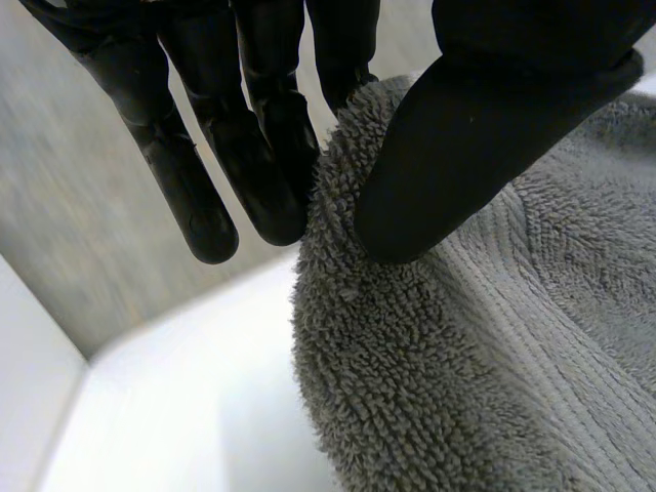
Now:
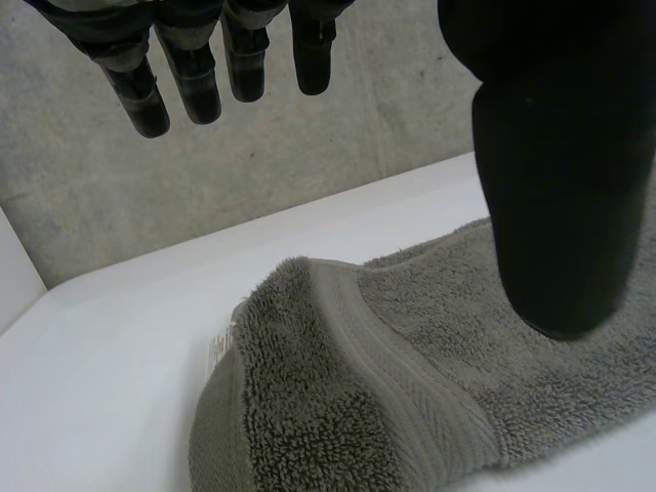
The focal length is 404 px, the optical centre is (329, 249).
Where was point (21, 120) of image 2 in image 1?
[35, 195]
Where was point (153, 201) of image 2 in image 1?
[180, 254]
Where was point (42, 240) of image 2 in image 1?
[74, 311]
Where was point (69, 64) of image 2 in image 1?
[76, 130]
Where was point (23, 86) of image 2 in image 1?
[33, 161]
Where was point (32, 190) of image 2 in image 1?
[57, 263]
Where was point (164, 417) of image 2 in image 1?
out of view
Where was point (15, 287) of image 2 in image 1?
[61, 368]
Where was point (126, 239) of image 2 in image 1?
[158, 296]
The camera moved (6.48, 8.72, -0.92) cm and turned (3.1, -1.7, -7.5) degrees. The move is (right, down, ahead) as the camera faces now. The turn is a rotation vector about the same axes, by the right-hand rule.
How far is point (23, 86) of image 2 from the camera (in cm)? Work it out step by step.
Same point in image 1: (33, 161)
Lens distortion: small
With the camera's turn undone = (33, 161) rotated by (-3.1, 1.7, 7.5) degrees = (67, 149)
Parallax in y = 149 - 86 = 63 px
Pixels from centre = 149 - 249 = -100 px
Depth = (focal length * move down - pixels from centre * move ahead) / parallax = (404 * 8.72 - (-100) * (-0.92)) / 63 = (3522.88 - 92) / 63 = 3430.88 / 63 = 54.5 cm
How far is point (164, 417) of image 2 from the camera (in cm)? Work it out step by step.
Same point in image 1: out of view, so can't triangulate
Depth ≈ 27.0 cm
